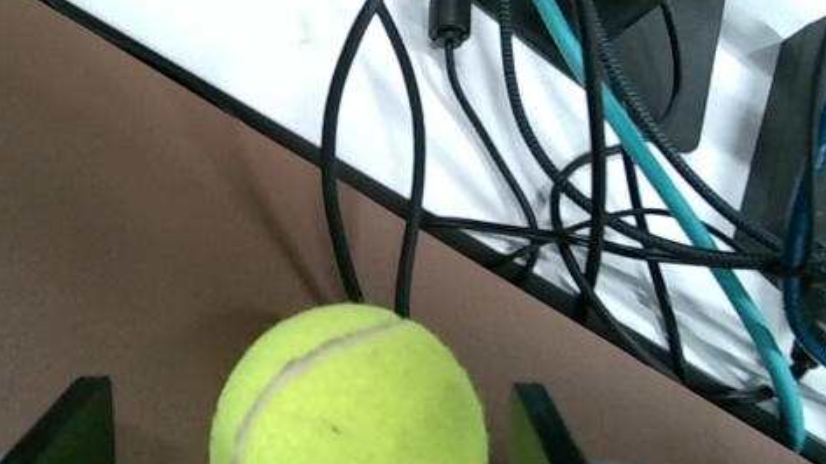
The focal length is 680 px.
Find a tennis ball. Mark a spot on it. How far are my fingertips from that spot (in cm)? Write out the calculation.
Where the fingertips would meet: at (316, 398), depth ≈ 16.4 cm
Tennis ball: at (350, 445), depth ≈ 13.6 cm
Ahead = object depth − fingertip depth = 13.6 − 16.4 = -2.8 cm
Right of the fingertips ≈ 0.9 cm
Down from the fingertips ≈ -0.1 cm
Straight-line distance = √(ahead² + right² + down²) = √((-2.8)² + 0.9² + (-0.1)²) = 2.9 cm
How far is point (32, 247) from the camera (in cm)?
18.5
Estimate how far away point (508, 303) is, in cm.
24.4
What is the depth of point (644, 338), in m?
0.283
